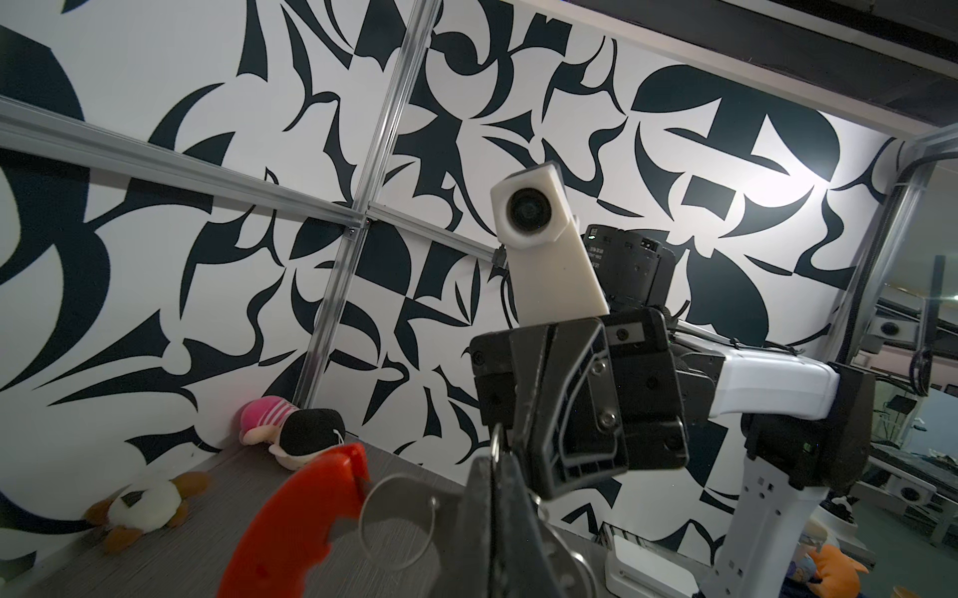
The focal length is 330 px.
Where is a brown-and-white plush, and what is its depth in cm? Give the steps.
Position in the image: (147, 507)
Endpoints: (140, 483), (160, 527)
Size in pixels = sqrt((160 - 140)^2 + (527 - 483)^2) = 48 px
Physical size: about 5.8 cm
Depth = focal length * physical size / size in pixels = 330 * 5.8 / 48 = 39.9 cm
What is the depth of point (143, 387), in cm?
42.0
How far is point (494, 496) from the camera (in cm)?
7.6
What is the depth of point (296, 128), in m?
0.51
